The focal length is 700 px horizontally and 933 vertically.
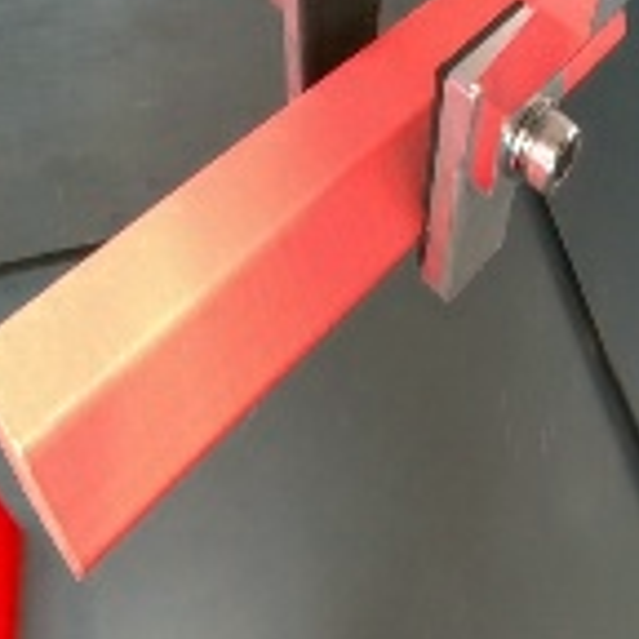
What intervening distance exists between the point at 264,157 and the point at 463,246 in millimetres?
40

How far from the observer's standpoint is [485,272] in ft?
1.203

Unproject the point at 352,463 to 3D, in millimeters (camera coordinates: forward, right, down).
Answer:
(320, 16, 50)

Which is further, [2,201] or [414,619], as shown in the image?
[2,201]

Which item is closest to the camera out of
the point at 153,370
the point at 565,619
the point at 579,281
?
the point at 153,370

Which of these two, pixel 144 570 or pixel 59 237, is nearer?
pixel 144 570

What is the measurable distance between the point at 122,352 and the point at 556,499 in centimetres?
25.6

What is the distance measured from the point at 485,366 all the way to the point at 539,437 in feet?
0.120

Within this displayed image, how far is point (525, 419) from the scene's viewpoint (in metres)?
0.328

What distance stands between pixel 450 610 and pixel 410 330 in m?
0.107

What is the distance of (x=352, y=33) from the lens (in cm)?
14.5

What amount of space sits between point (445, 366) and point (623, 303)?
0.088m

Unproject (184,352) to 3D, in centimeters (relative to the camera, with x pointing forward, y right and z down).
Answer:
(10.8, -2.1, 0.4)

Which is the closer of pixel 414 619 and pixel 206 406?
pixel 206 406

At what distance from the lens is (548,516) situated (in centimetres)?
30.7

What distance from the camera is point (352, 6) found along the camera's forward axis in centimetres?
14.1

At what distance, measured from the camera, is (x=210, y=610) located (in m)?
0.293

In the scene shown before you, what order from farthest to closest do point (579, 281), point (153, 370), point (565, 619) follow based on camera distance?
1. point (579, 281)
2. point (565, 619)
3. point (153, 370)

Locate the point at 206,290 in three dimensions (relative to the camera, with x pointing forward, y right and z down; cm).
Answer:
(10.9, -1.7, -0.3)

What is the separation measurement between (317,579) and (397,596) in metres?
0.034

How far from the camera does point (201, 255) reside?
0.368 ft

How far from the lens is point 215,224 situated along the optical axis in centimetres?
11.6

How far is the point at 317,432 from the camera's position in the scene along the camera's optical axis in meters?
0.328
